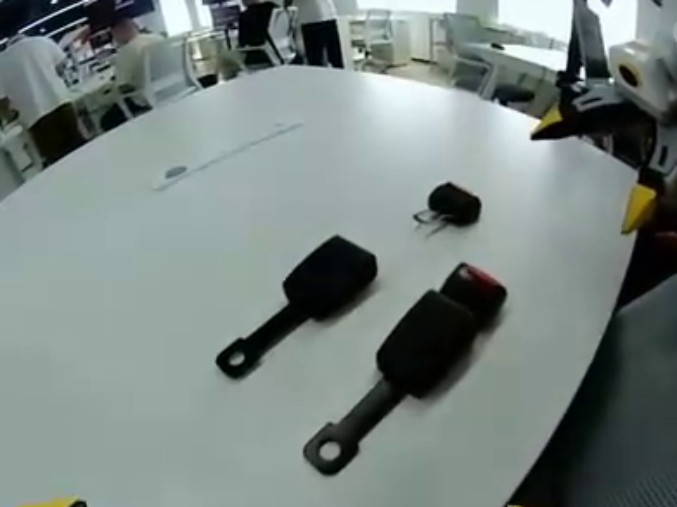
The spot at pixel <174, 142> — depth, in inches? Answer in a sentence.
The distance between the lens and the spot at pixel <174, 142> is 26.7 inches.
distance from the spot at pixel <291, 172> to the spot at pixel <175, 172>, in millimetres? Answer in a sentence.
The spot at pixel <291, 172> and the spot at pixel <175, 172> are 209 millimetres apart.
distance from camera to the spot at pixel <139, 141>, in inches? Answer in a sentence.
Seen from the camera, the spot at pixel <139, 141> lies at a depth of 29.1 inches.
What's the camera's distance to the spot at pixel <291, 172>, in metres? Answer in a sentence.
From the viewpoint of this photo, the spot at pixel <291, 172> is 0.515 metres away.
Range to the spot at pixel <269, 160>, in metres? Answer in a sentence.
The spot at pixel <269, 160> sits 0.554 metres from the camera.
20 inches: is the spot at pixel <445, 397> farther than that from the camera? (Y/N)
N
